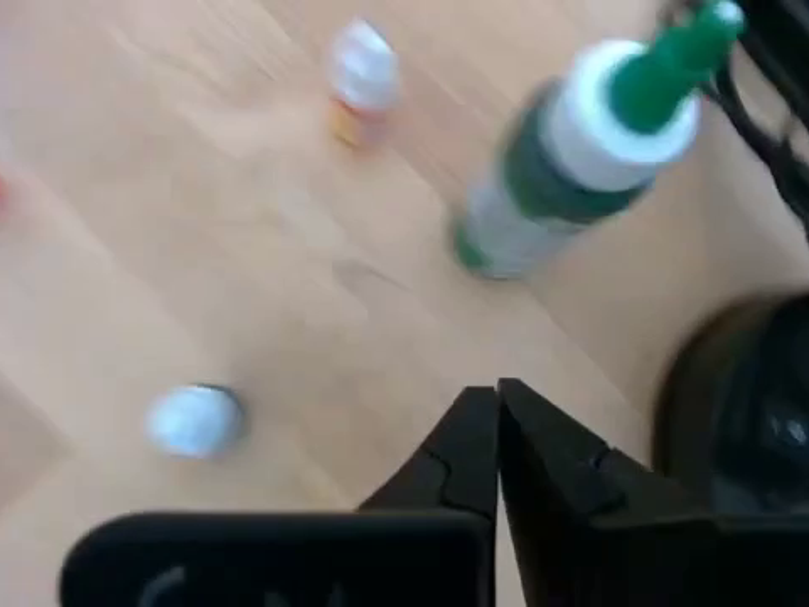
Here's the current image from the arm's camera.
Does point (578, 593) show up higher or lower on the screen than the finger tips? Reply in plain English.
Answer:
Point (578, 593) is lower in the frame.
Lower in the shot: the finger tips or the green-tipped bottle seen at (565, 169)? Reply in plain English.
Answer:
In the shot, the finger tips appear lower than the green-tipped bottle seen at (565, 169).
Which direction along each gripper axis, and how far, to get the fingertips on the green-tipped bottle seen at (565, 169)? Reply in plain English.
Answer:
1.6 cm to the right, 4.2 cm up and 2.8 cm forward in the gripper frame.
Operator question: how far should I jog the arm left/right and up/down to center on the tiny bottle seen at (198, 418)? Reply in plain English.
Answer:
Move the gripper 6.9 cm to the left and 1.5 cm down.
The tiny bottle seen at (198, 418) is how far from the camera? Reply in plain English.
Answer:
The depth is 12.9 cm.
